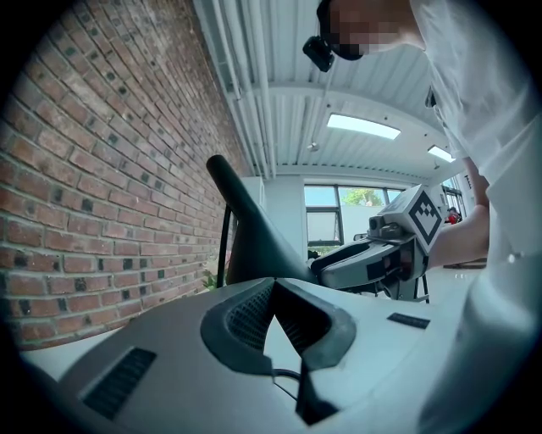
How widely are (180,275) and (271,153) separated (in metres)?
2.048

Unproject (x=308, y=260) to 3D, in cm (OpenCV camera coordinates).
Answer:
(77.1, 100.1, 257.2)

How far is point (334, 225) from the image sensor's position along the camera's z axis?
9.938ft

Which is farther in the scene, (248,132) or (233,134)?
(248,132)

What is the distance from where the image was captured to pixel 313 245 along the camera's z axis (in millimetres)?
2917

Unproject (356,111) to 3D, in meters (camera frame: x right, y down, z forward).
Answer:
(1.287, -1.574, 1.442)

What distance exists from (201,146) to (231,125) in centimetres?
78.2

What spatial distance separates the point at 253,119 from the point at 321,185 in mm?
2479

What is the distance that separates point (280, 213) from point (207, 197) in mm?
1990

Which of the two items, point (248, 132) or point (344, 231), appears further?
point (344, 231)

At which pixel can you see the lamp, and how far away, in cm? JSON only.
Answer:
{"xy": [246, 229], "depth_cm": 17.8}

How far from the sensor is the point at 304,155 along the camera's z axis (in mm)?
2661

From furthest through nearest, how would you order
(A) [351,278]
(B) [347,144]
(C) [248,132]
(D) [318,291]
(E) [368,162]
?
(E) [368,162] > (B) [347,144] > (C) [248,132] > (A) [351,278] > (D) [318,291]

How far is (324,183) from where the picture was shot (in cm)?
321.4

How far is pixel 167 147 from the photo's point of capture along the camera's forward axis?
49.6 cm

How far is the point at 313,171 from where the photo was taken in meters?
2.954

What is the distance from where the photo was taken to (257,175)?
2.862 metres

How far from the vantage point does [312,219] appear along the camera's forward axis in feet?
10.078
